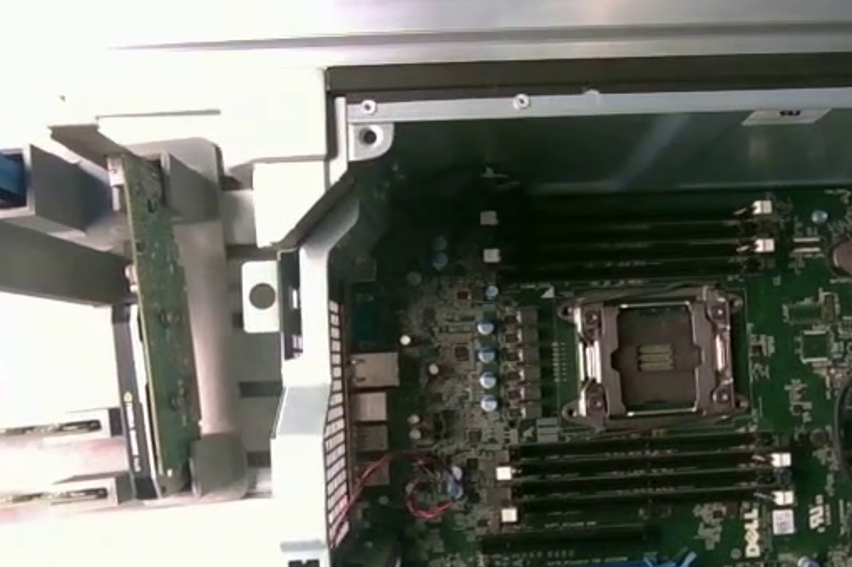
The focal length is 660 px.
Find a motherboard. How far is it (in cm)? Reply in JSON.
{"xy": [795, 352], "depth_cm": 36.5}
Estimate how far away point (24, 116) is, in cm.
37.9
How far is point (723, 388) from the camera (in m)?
0.358
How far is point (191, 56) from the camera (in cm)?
38.2
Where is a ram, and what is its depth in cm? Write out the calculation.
Pixel: (159, 328)
Edge pixels: (138, 158), (186, 489)
Size in pixels = √((186 − 138)² + (489 − 158)²) = 334 px
Real size ≈ 16.3 cm
Distance from the camera = focal length × real size / size in pixels = 660 × 16.3 / 334 = 32.2 cm
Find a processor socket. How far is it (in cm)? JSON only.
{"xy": [658, 353], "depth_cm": 36.0}
